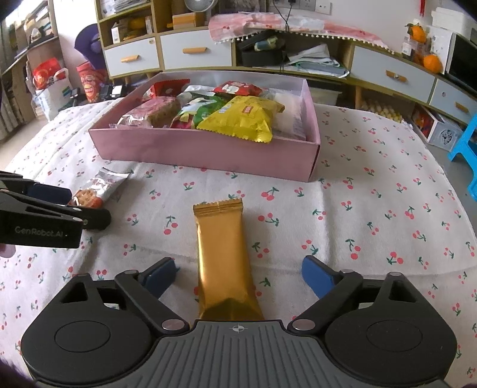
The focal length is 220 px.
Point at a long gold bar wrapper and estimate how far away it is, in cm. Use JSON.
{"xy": [222, 259], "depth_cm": 14.1}
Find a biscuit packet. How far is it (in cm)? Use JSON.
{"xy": [98, 187], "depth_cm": 18.2}
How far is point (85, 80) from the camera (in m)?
1.01
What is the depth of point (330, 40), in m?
0.76
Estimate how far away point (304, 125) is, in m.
0.24
